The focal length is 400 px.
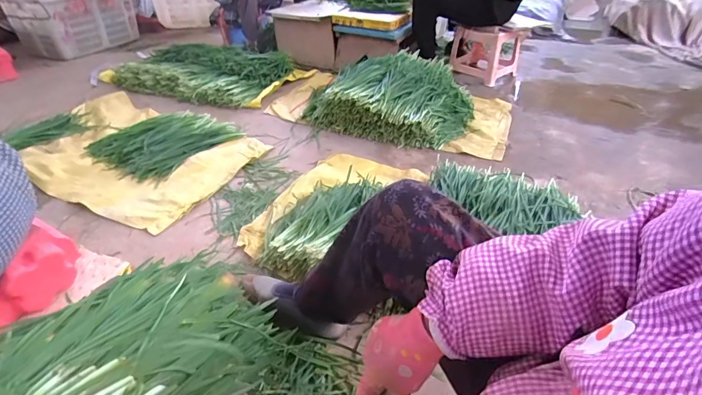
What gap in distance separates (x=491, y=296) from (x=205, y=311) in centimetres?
39.5

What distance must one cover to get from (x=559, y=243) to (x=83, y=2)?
2.74 meters

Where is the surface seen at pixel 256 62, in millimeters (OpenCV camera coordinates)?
(-437, -624, 1842)

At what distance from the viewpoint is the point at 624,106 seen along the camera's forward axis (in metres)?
1.82

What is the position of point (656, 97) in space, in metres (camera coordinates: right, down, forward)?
(1.432, -0.470, 1.870)

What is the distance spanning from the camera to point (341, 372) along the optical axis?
2.451 ft

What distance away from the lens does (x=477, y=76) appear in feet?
6.83

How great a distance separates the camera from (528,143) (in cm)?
151.3

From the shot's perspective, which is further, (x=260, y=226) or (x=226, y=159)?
(x=226, y=159)

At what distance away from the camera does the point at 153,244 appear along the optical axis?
1.03m

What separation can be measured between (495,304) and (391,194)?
0.605ft

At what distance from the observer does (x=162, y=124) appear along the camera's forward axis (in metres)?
1.46

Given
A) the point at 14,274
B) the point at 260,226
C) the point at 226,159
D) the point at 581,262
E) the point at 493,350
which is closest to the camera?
the point at 581,262

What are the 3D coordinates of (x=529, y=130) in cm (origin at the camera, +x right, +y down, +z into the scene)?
(71.4, -26.9, 159.7)

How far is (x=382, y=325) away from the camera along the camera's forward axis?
46.1 cm

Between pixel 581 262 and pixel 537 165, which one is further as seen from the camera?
pixel 537 165

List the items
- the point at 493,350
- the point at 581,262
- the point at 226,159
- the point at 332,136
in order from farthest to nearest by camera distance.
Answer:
the point at 332,136 > the point at 226,159 > the point at 493,350 > the point at 581,262

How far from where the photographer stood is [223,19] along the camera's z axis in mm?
2294

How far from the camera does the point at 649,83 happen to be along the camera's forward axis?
2026 millimetres

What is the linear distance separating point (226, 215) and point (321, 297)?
56.4 cm

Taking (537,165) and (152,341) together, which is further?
(537,165)

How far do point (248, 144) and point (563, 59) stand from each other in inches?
75.76

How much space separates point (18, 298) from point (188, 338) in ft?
1.62
